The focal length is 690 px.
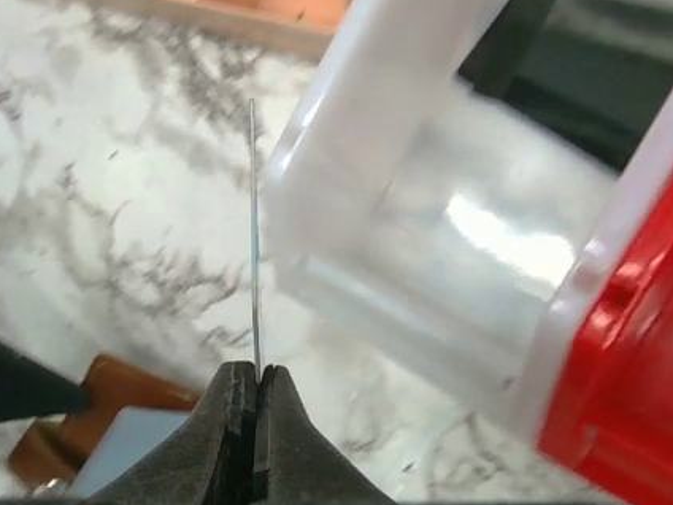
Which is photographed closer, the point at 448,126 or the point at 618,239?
the point at 618,239

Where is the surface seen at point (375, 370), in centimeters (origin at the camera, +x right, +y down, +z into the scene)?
(1.6, 5.2, 30.2)

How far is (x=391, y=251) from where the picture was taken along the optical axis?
309 millimetres

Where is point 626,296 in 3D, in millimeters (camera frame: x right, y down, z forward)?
(78, 12, 192)

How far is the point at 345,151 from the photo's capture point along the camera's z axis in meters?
0.270

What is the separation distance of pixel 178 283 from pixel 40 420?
0.098 m

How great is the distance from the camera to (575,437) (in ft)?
0.727

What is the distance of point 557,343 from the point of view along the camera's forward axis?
0.664ft

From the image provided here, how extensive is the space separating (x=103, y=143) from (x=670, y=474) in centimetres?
32.9

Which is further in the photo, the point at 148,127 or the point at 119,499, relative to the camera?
the point at 148,127

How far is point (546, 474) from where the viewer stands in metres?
0.265

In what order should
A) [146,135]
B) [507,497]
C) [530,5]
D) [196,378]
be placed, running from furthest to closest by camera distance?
[146,135] → [196,378] → [530,5] → [507,497]

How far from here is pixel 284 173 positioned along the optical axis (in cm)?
24.7

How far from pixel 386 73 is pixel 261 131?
0.331ft

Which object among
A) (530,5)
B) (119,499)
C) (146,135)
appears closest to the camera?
(119,499)

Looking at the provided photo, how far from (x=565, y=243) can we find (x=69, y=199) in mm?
281

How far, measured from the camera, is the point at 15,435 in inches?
15.33

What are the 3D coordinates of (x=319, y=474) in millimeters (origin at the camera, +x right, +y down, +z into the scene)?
(-2, 27, 84)

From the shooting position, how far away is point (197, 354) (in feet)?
1.127

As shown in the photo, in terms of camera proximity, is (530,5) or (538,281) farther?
(530,5)

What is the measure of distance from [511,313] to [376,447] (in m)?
0.081

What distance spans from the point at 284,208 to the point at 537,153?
109 mm

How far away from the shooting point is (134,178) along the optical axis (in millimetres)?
383
